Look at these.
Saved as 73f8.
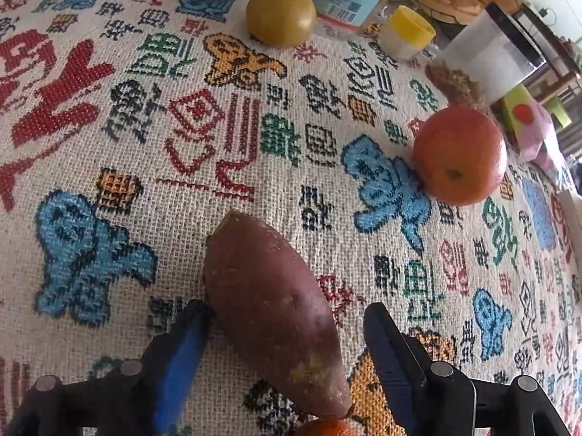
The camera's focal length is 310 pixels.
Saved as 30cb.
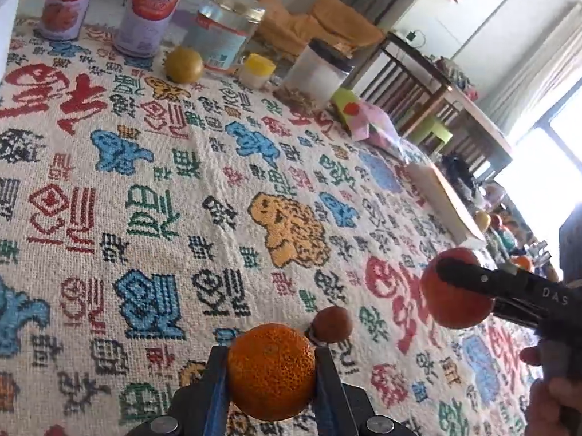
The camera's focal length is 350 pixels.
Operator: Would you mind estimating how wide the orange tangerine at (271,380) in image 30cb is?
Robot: 1.1 inches.
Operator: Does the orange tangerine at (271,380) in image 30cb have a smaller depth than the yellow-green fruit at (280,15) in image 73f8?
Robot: Yes.
